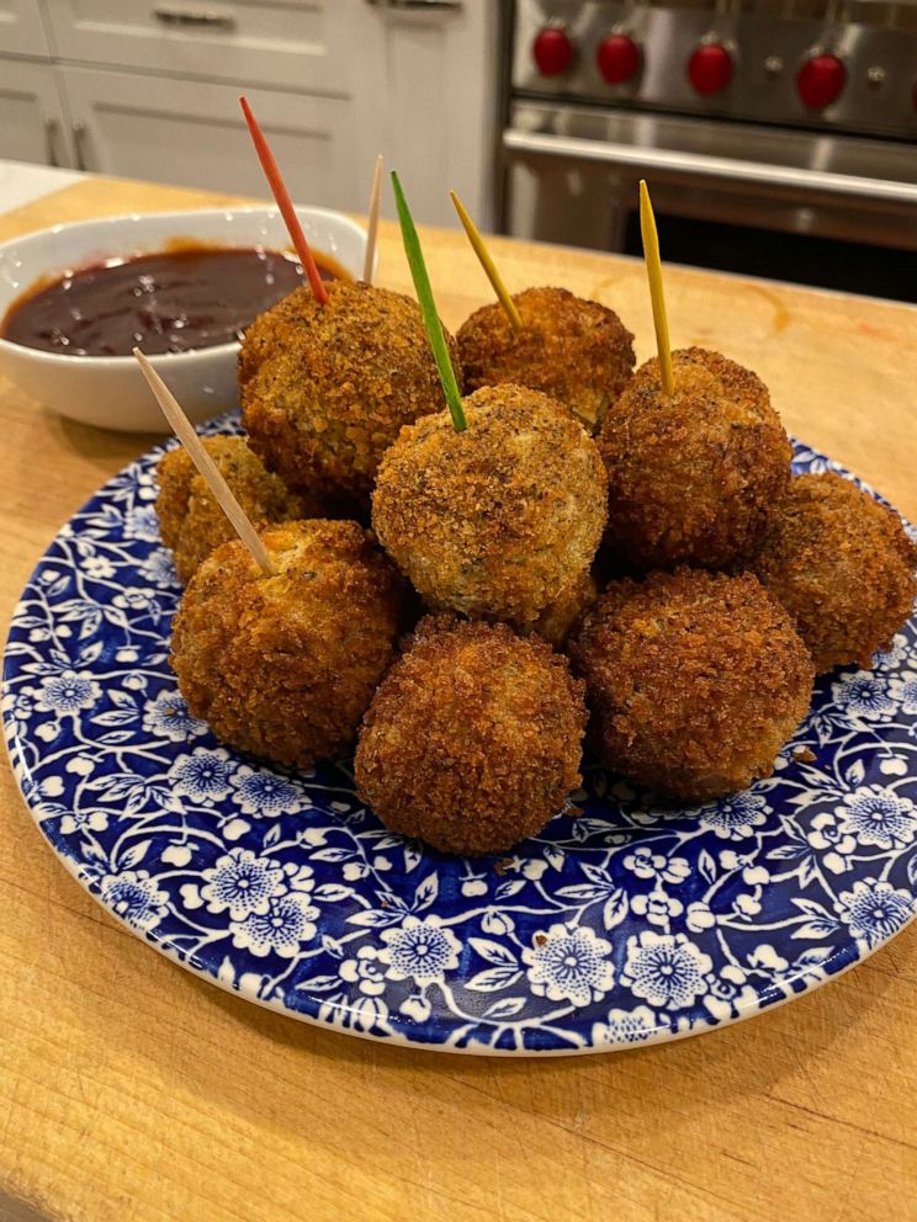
<question>The green-tipped toothpick at (x=429, y=308) width?</question>
<answer>Roughly 0.1 inches.</answer>
<question>gripper aperture needed for the fried stuffing ball at (x=287, y=639)?</question>
<answer>Roughly 1.8 inches.</answer>
<question>how far is the green-tipped toothpick at (x=429, y=308) from the fried stuffing ball at (x=287, y=639) in real life</question>
<answer>Roughly 2.5 inches.</answer>
